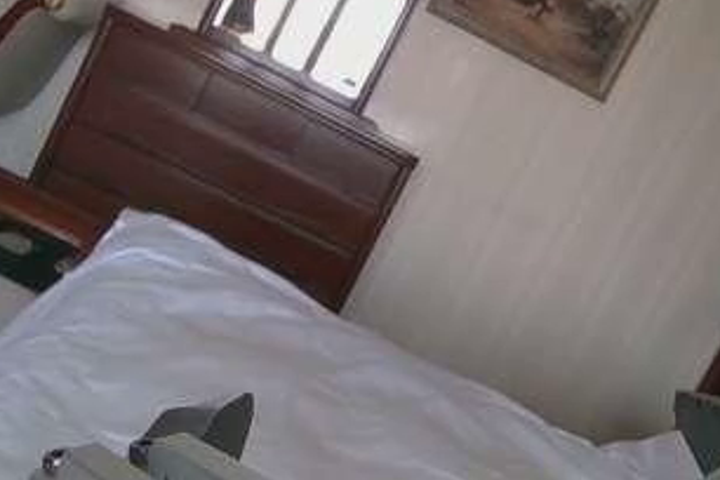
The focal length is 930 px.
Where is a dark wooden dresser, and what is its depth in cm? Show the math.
Position in the image: (180, 128)
Endpoints: (73, 87), (374, 238)
Size in the image = √((374 - 73)² + (238 - 87)²) = 337 px
Real size ≈ 108.5 cm
Distance = focal length × real size / size in the image = 930 × 108.5 / 337 = 299.4 cm
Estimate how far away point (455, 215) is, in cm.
355.7
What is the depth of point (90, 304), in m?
1.195
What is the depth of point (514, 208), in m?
3.574
